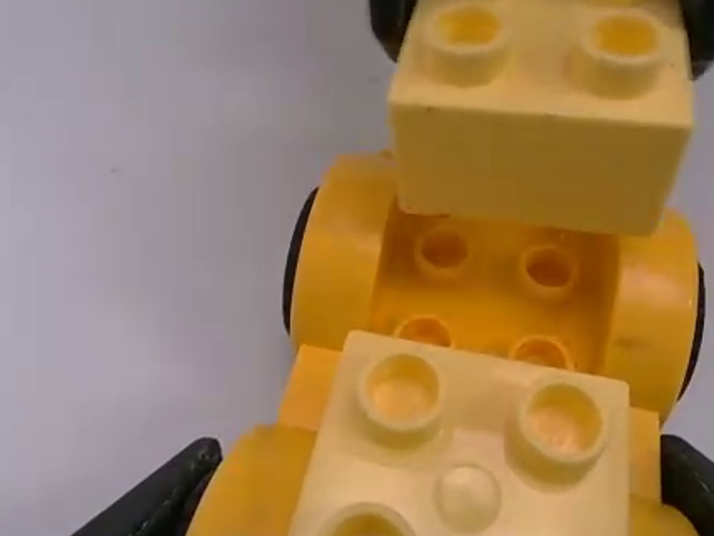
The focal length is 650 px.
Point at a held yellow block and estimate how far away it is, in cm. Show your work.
Position in the image: (536, 161)
Edge pixels: (395, 75), (691, 86)
Apparent size = √((691 - 395)² + (86 - 75)²) = 296 px
Real size ≈ 3.2 cm
Distance from the camera = focal length × real size / apparent size = 650 × 3.2 / 296 = 7.0 cm
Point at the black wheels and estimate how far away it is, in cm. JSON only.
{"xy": [698, 341], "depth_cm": 9.6}
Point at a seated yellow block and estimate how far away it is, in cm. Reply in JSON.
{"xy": [464, 490], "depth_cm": 6.3}
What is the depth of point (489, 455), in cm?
6.6
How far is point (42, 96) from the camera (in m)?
0.159
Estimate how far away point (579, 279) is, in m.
0.099
